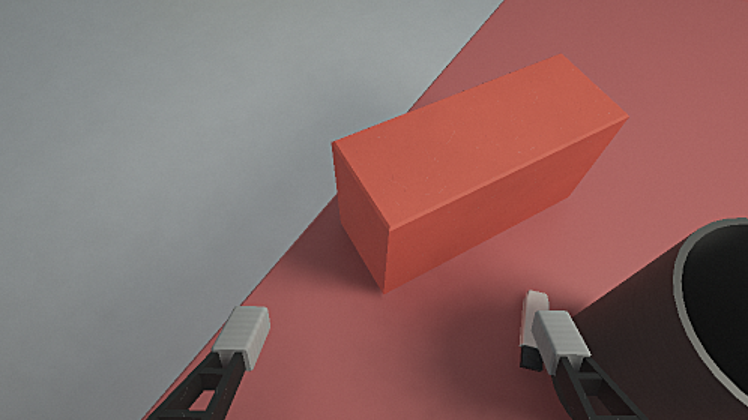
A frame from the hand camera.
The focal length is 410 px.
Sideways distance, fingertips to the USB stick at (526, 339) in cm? right by 7.2cm
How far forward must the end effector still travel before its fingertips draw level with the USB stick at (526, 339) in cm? 9.1cm
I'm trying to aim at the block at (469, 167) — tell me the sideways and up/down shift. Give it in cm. right by 3.3cm and up by 0.8cm
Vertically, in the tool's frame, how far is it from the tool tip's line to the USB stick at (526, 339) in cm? down by 9.2cm
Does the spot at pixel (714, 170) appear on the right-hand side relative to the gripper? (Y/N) Y
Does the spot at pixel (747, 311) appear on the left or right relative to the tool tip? right
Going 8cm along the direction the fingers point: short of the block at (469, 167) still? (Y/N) Y
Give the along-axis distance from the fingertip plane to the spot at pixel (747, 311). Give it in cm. 6.3cm
